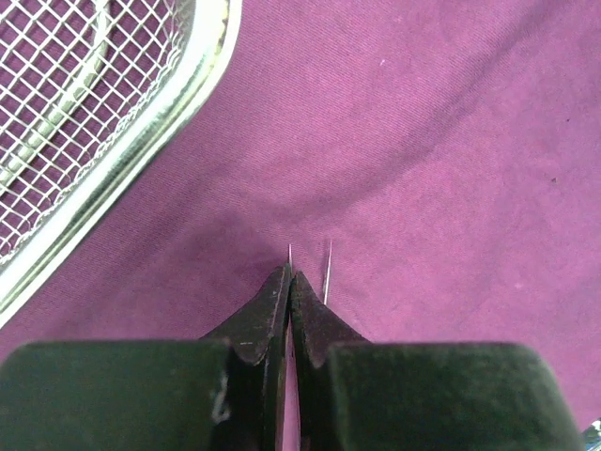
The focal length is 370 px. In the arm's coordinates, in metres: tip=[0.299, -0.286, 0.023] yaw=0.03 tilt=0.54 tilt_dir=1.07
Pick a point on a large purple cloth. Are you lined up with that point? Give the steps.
Large purple cloth: pixel (423, 133)
Going straight down, the gripper lands at: (287, 271)
Offset right in the image ≈ 0.055 m
Offset up in the image ≈ 0.053 m
Image right, in the arm's axes = (cos(yaw), sin(yaw)) = (cos(0.03), sin(0.03)) = (1.000, 0.030)
Image up, in the arm's axes = (-sin(yaw), cos(yaw)) = (-0.030, 1.000)
Move = offset right × image right + offset up × image up = 0.055 × (1.000, 0.030) + 0.053 × (-0.030, 1.000) = (0.053, 0.055) m
Target = tip + move = (0.299, -0.286) + (0.053, 0.055) = (0.352, -0.231) m
Distance to move = √(0.053² + 0.055²) = 0.076 m
Lined up (within 0.02 m)? 0.076 ≥ 0.02, so no
